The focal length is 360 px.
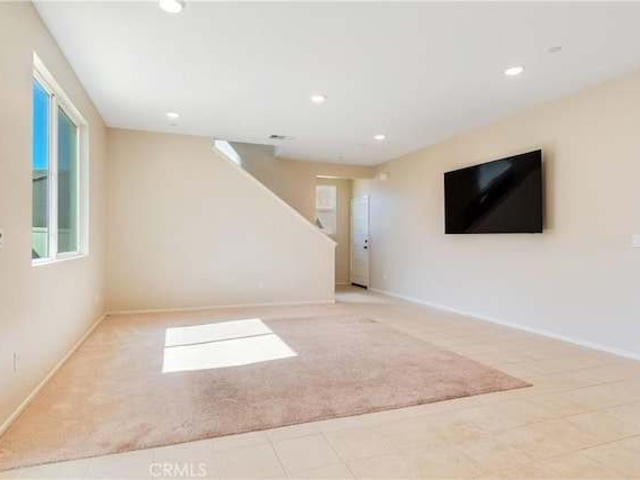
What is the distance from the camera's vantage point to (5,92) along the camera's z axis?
1.99 metres

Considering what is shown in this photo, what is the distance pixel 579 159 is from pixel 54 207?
5.05 meters

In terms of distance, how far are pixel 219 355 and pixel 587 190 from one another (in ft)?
13.1

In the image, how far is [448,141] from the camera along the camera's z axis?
5.66 metres

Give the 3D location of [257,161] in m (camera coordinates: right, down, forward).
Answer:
(-1.26, -1.57, 7.23)

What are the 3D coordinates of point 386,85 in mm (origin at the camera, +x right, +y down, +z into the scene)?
(665, -1550, 3688)

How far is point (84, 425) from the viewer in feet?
6.73

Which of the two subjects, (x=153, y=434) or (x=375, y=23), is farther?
(x=375, y=23)

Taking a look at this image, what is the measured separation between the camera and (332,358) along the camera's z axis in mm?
3290

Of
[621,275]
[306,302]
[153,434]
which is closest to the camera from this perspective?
[153,434]

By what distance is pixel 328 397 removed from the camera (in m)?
2.48

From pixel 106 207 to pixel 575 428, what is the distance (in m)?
5.46

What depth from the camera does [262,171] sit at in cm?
722

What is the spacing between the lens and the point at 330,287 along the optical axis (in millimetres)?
6270

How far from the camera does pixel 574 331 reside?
154 inches

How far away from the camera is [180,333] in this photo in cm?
408

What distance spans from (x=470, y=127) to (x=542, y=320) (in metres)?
2.65

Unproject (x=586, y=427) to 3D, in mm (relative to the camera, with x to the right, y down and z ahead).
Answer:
(1524, 1075, 2133)

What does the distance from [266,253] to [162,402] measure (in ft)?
11.8

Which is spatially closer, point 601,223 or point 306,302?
point 601,223

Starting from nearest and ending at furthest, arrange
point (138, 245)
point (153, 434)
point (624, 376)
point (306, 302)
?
point (153, 434) < point (624, 376) < point (138, 245) < point (306, 302)

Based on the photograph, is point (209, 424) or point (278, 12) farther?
point (278, 12)

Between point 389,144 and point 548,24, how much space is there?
335 centimetres
